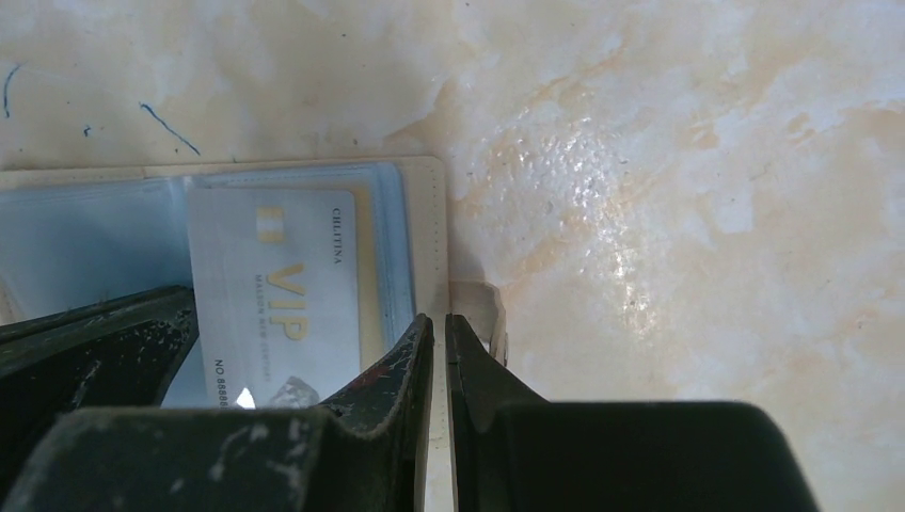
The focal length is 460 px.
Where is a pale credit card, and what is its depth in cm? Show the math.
Pixel: (271, 237)
Edges: (196, 299), (357, 294)
Size in the image = √((357 - 196)² + (299 - 294)²) = 161 px
True size ≈ 5.3 cm
Depth = focal length · true size / size in the image = 460 · 5.3 / 161 = 15.1 cm
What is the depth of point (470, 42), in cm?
14.0
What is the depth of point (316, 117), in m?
0.148
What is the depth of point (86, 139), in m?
0.154
